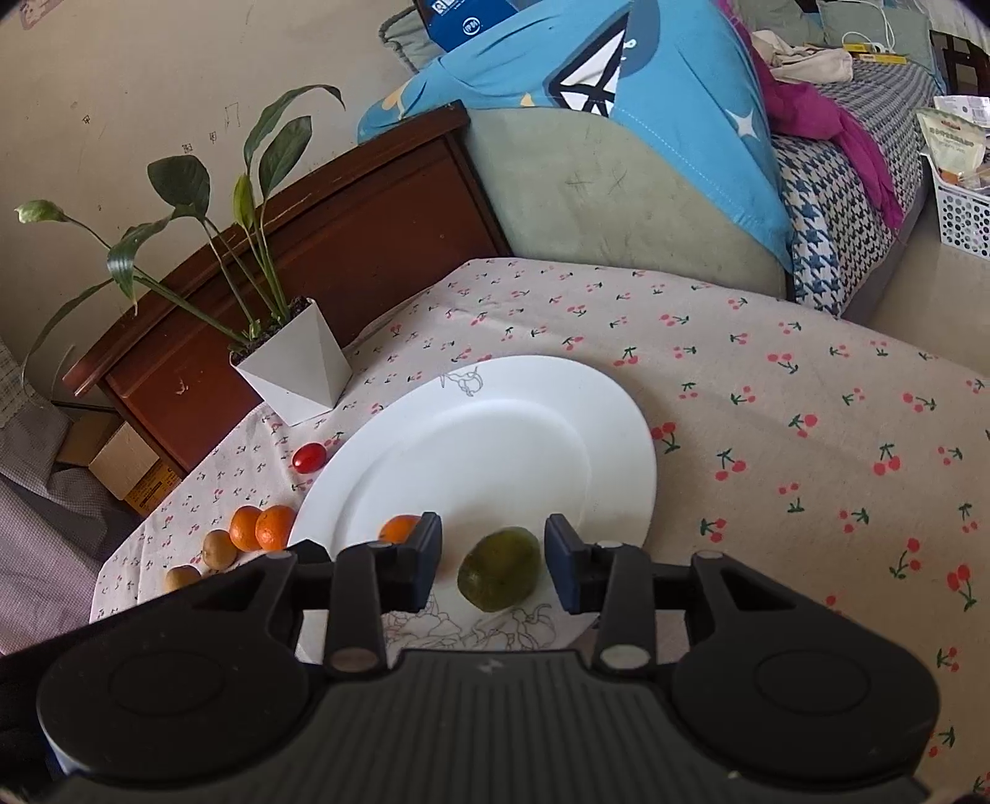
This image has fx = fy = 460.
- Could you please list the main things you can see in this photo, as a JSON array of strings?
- ["potted plant", "plate", "green fruit", "orange fruits", "small red fruit", "small brown round items", "patterned tablecloth", "bed", "blue cloth", "basket", "gripper"]
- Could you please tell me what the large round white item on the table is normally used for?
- It is a plate, normally used for holding or serving food.
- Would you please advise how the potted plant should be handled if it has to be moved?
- Hold the pot, keep it upright, and avoid the leaves.
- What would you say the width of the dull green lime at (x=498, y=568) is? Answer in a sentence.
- Edge to edge, the dull green lime at (x=498, y=568) spans 1.4 in.
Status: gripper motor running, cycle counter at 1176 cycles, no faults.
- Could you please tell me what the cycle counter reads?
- 1176 cycles
